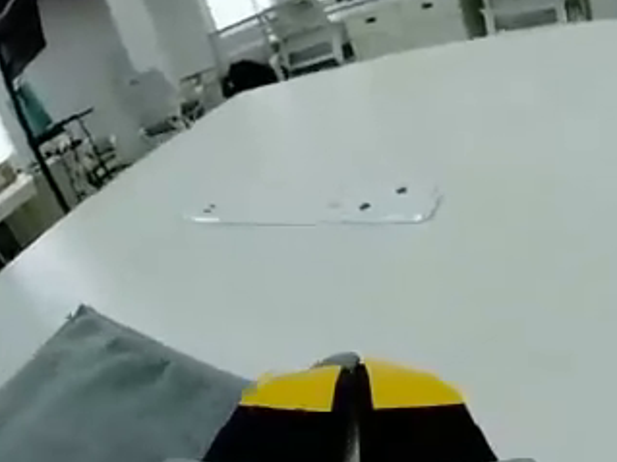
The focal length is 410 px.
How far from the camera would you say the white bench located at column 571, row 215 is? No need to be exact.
23 centimetres

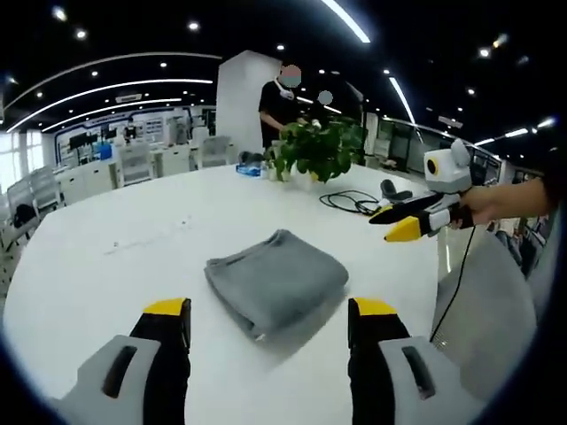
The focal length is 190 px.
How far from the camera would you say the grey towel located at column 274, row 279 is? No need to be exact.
27 centimetres

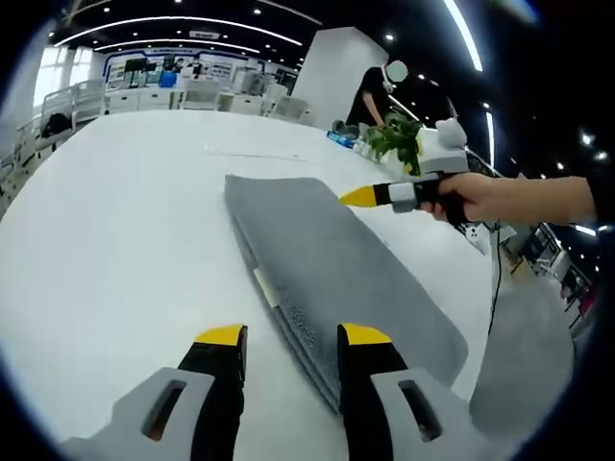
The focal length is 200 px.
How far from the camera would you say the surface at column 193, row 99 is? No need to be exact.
188 centimetres

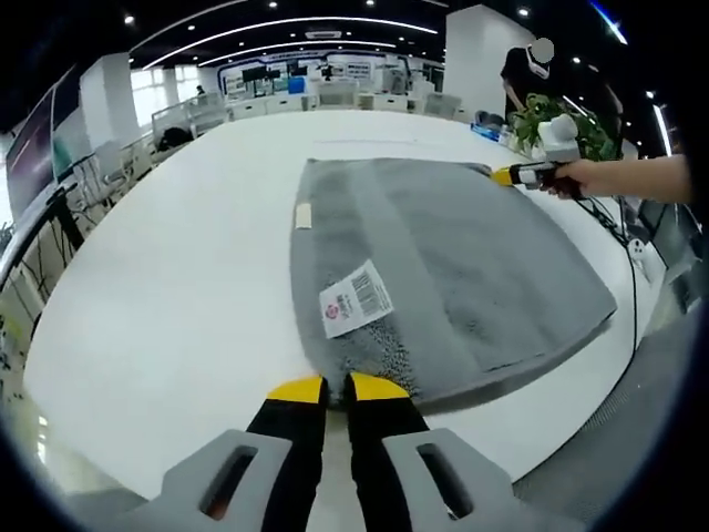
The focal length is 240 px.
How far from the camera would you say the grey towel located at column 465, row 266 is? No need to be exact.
17 centimetres

